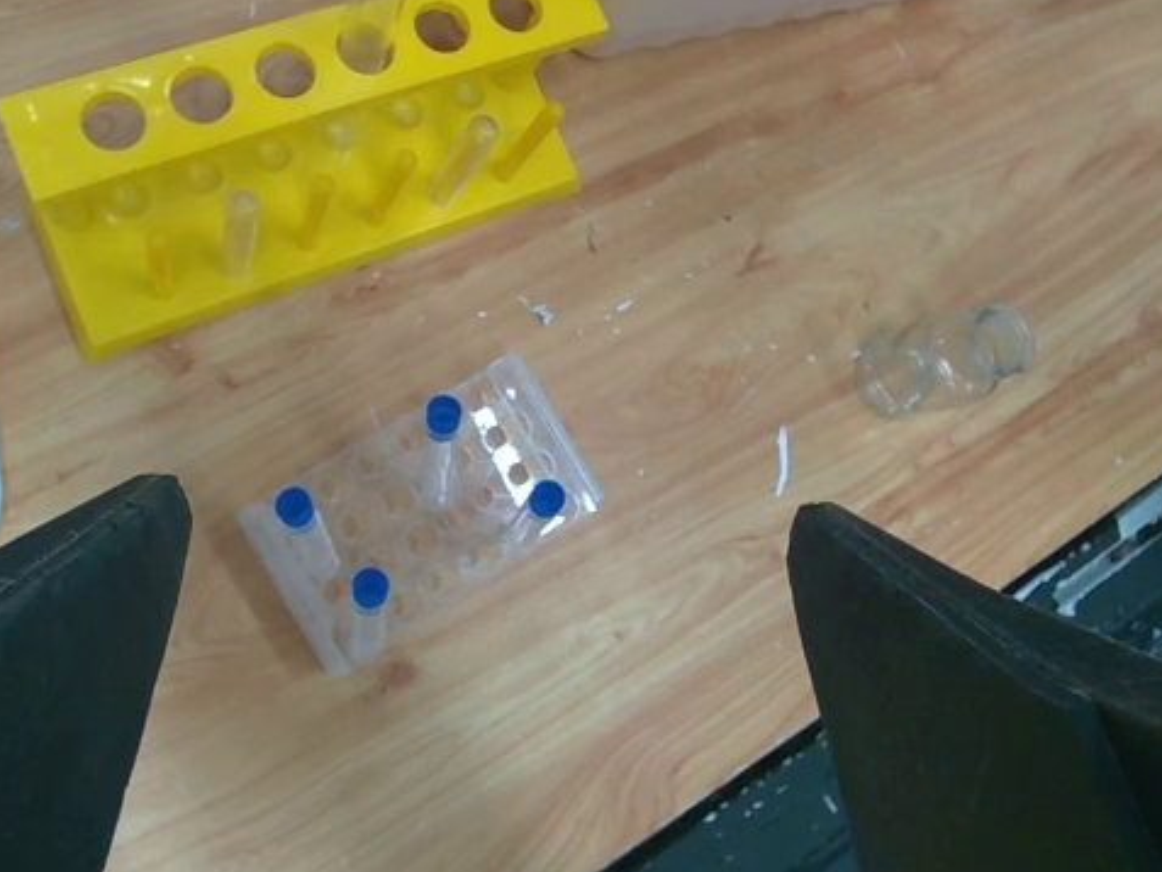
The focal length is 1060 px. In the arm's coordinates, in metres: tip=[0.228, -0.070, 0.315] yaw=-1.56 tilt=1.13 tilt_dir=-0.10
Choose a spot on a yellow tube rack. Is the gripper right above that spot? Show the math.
Yellow tube rack: at (242, 120)
Spot straight below the gripper: (319, 587)
Gap right in the picture ≈ -0.043 m
Gap up in the picture ≈ 0.158 m
Picture right, in the arm's axes = (cos(yaw), sin(yaw)) = (cos(-1.56), sin(-1.56)) = (0.011, -1.000)
Picture up, in the arm's axes = (-sin(yaw), cos(yaw)) = (1.000, 0.011)
Move = gap right · picture right + gap up · picture up = -0.043 · (0.011, -1.000) + 0.158 · (1.000, 0.011) = (0.158, 0.045) m
Target = tip + move = (0.228, -0.070) + (0.158, 0.045) = (0.386, -0.025) m
Length of the move = √(0.158² + 0.045²) = 0.164 m
Lined up (within 0.02 m)? 0.164 ≥ 0.02, so no
